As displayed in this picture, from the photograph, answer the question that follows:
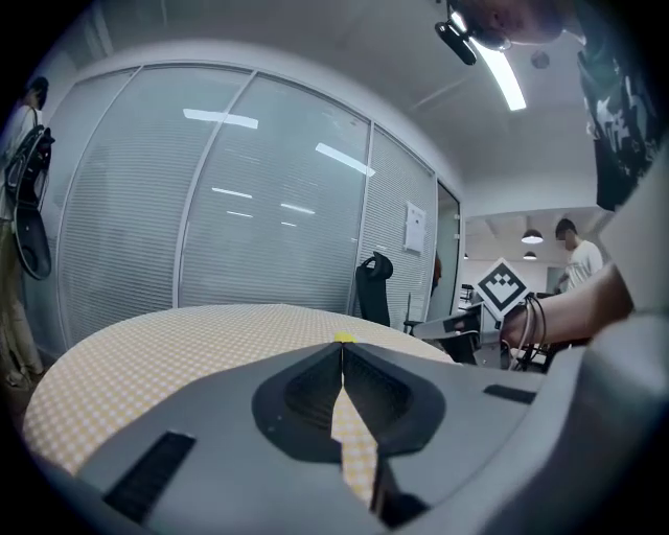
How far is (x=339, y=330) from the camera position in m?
0.560

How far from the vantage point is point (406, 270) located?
1408mm

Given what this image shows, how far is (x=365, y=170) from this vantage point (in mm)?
1130

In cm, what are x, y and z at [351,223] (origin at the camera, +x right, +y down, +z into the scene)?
(11.0, -30.9, 109.1)

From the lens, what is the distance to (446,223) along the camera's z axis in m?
2.052

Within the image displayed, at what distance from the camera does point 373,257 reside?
3.224 feet

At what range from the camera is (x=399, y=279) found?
1.366 m

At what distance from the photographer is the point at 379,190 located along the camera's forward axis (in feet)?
3.962

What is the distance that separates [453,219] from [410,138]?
1.418 metres

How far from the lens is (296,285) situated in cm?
92.4

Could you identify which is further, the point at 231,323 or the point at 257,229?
the point at 257,229

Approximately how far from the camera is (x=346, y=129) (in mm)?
1026

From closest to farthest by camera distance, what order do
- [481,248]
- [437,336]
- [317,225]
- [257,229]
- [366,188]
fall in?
[437,336]
[257,229]
[317,225]
[366,188]
[481,248]

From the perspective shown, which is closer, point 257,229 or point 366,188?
point 257,229

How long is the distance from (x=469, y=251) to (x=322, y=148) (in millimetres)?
3144

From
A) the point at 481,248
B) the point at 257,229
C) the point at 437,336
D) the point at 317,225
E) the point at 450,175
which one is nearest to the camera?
the point at 437,336

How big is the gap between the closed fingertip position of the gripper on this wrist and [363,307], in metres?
0.755

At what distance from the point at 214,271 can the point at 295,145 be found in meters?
0.895

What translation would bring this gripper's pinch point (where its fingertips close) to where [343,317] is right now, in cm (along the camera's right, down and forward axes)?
(2.7, 19.1, 62.9)

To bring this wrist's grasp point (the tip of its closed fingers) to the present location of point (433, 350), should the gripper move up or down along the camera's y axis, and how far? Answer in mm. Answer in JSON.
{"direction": "down", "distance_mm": 223}

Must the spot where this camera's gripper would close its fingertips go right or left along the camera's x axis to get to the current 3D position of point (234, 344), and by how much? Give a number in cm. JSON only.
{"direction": "left", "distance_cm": 27.0}

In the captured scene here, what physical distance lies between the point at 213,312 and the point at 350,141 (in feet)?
4.636

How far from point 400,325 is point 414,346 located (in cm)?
105.2

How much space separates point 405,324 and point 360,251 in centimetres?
64.7

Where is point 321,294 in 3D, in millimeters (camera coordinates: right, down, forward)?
(-95, 178, 1006)

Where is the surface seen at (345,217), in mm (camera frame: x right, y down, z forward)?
(65, -338, 1065)

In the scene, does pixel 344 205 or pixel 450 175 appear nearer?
pixel 344 205
